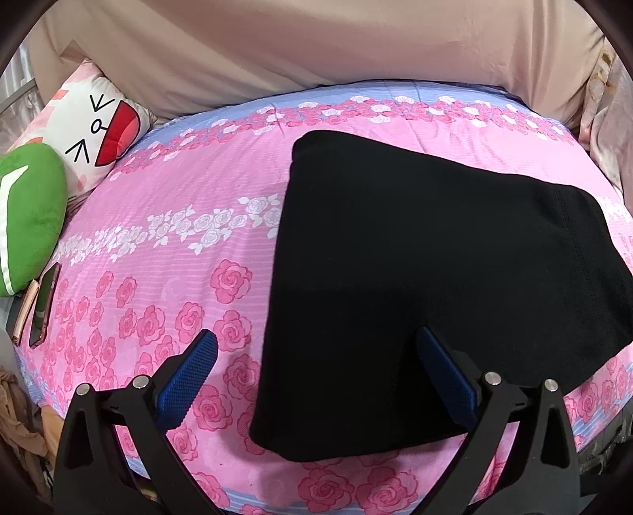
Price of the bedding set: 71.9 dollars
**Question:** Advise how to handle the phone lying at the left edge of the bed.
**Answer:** Grip it gently by its sides.

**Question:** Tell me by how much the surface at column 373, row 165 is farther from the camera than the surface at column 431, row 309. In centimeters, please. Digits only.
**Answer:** 5.6

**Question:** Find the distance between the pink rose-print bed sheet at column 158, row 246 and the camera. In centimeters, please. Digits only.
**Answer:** 23.5

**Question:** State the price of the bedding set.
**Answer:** 71.9 dollars

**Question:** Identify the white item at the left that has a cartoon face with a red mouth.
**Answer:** It is a pillow printed with a cartoon face.

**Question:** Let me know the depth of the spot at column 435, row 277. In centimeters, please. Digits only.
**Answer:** 12.8

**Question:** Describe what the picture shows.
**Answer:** A gripper with two blue-padded jaws reaches over a bed with a pink rose-print sheet, where a folded black cloth item lies near cushions and a phone.

